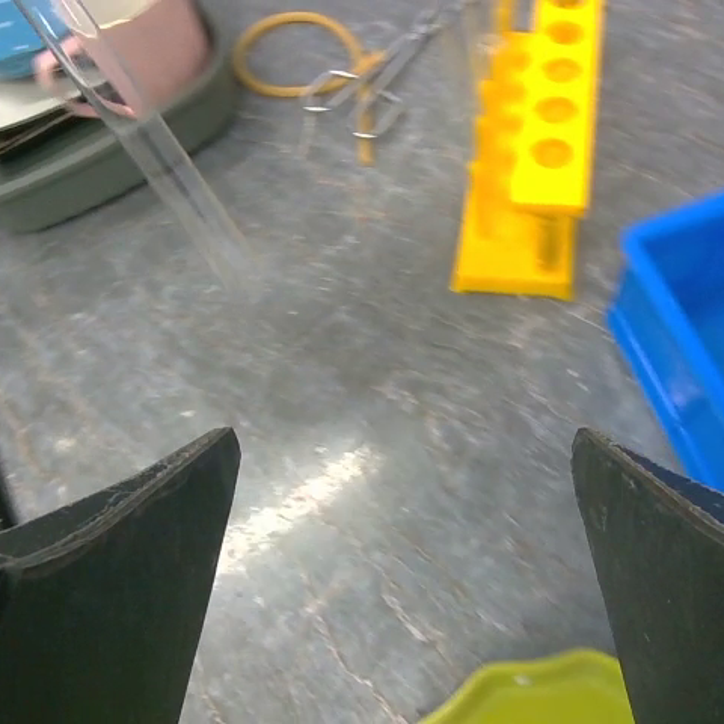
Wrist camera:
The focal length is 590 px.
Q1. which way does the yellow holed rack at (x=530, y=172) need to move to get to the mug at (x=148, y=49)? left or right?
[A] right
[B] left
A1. B

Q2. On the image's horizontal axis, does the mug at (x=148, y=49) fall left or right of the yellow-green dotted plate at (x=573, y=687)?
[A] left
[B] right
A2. A

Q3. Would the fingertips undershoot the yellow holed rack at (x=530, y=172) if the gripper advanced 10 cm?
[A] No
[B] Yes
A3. B

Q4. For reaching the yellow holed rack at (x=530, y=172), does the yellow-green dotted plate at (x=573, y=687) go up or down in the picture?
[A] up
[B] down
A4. A

